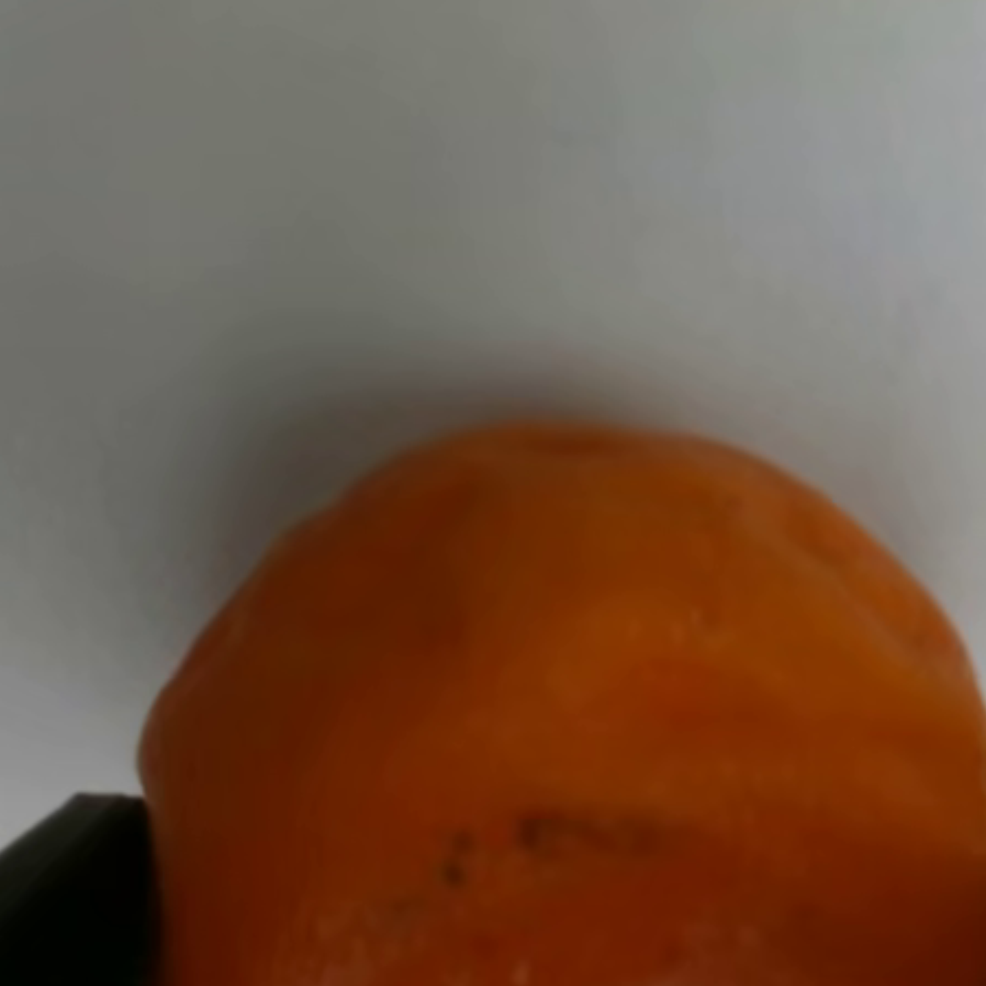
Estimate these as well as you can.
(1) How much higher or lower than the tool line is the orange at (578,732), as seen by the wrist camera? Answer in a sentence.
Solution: From the hand camera's perspective, the orange at (578,732) is offset from the gripper centerline by 2.8 cm up.
